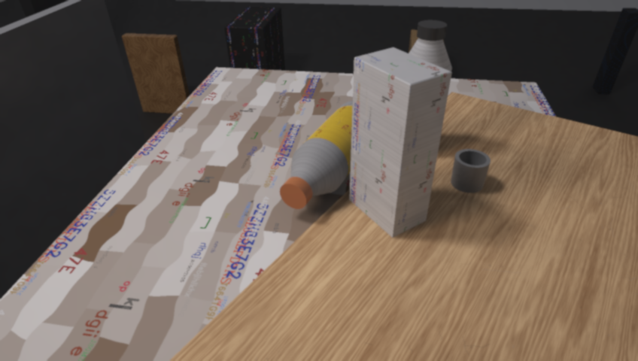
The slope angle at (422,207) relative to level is 90°.
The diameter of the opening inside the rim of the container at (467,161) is 0.028 m.
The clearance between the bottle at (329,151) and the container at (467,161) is 0.096 m.
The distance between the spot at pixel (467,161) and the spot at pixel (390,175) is 0.145 m.
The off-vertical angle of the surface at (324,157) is 51°.
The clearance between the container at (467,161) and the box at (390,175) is 0.065 m.
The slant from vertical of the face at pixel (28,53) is 0°.
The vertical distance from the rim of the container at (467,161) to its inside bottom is 0.032 m.
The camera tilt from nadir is 54°.
